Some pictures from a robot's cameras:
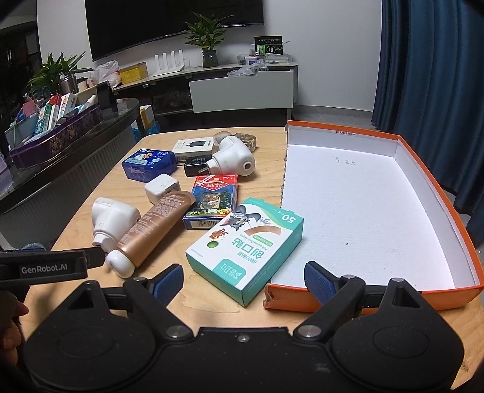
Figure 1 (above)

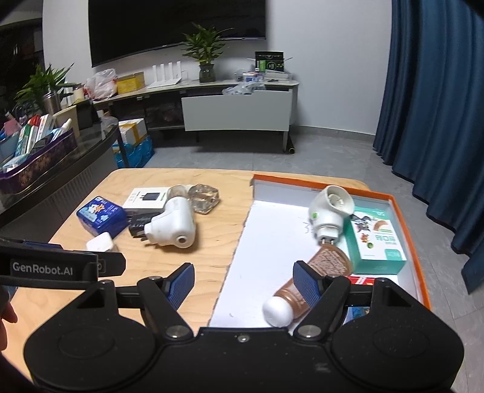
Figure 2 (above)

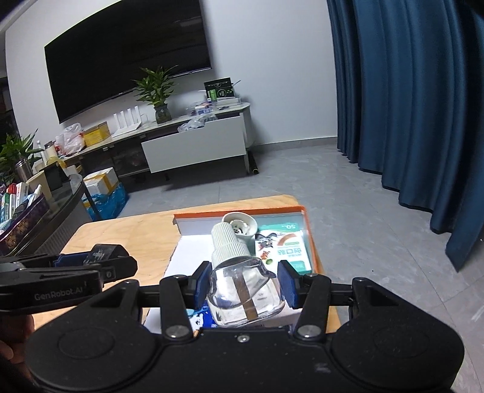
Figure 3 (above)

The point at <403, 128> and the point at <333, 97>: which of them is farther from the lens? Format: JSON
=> {"value": "point at <333, 97>"}
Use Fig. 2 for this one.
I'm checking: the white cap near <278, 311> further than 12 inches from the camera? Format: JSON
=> {"value": false}
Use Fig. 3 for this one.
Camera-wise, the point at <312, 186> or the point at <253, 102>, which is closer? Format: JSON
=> {"value": "point at <312, 186>"}
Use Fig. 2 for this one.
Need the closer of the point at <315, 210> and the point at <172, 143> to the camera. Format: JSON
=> {"value": "point at <315, 210>"}
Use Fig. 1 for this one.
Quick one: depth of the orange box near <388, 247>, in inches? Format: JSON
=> {"value_in": 8.7}
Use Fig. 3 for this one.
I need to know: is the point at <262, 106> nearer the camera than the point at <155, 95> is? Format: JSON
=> {"value": false}
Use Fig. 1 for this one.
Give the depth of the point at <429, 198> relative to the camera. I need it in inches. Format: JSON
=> {"value_in": 9.7}
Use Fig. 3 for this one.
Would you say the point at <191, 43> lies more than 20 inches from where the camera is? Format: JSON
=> {"value": true}
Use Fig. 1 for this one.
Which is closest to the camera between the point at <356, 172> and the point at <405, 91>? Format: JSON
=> {"value": "point at <356, 172>"}
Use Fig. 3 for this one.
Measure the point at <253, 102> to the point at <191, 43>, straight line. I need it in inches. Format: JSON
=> {"value_in": 25.7}
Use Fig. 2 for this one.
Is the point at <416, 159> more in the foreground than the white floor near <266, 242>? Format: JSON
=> {"value": false}
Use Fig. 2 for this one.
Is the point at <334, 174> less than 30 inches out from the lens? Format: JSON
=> {"value": false}
